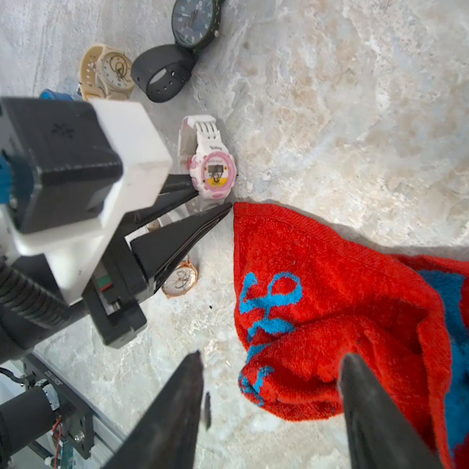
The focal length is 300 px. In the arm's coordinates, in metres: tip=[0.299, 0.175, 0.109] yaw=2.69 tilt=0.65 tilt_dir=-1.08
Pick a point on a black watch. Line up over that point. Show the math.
Black watch: pixel (195, 14)
Where the gripper would land: (363, 281)
Error right in the picture ~ -0.119 m
Error up in the picture ~ 0.158 m
Picture right, in the arm's axes = (cos(yaw), sin(yaw)) = (cos(2.69), sin(2.69)) = (-0.900, 0.436)
Picture up, in the arm's axes = (-sin(yaw), cos(yaw)) = (-0.436, -0.900)
Move = error right * picture right + error up * picture up = -0.119 * (-0.900, 0.436) + 0.158 * (-0.436, -0.900) = (0.038, -0.194) m
New position = tip + move = (0.299, 0.175) + (0.038, -0.194) = (0.337, -0.019) m
Length of the move = sqrt(0.038**2 + (-0.194)**2) = 0.198 m
Lined up before the move (within 0.02 m)? 0.198 >= 0.02, so no
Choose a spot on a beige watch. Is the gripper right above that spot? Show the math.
Beige watch: pixel (109, 69)
Where the gripper would land: (363, 281)
Error right in the picture ~ -0.207 m
Error up in the picture ~ 0.133 m
Picture right, in the arm's axes = (cos(yaw), sin(yaw)) = (cos(2.69), sin(2.69)) = (-0.900, 0.436)
Picture up, in the arm's axes = (-sin(yaw), cos(yaw)) = (-0.436, -0.900)
Move = error right * picture right + error up * picture up = -0.207 * (-0.900, 0.436) + 0.133 * (-0.436, -0.900) = (0.128, -0.210) m
New position = tip + move = (0.299, 0.175) + (0.128, -0.210) = (0.427, -0.035) m
Length of the move = sqrt(0.128**2 + (-0.210)**2) = 0.246 m
Lined up (within 0.02 m)? 0.246 >= 0.02, so no
